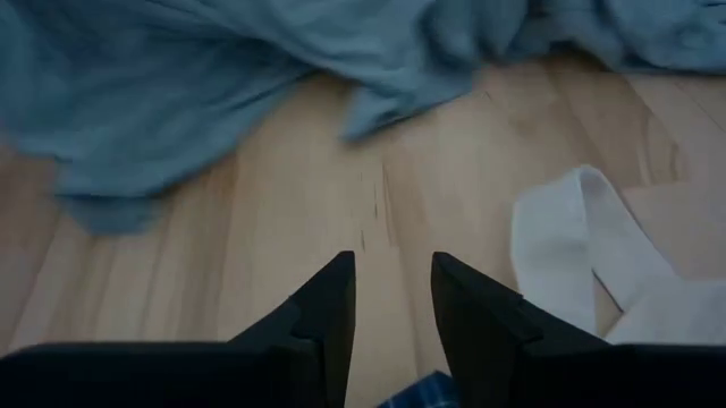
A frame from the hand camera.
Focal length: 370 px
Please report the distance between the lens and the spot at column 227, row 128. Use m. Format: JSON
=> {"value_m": 0.299}
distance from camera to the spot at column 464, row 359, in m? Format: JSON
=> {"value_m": 0.081}
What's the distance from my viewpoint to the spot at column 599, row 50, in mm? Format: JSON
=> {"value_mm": 267}
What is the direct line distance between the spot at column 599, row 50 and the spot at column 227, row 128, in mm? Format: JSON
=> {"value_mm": 291}
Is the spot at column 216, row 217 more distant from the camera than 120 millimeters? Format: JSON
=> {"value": true}
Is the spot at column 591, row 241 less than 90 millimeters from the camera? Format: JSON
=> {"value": false}
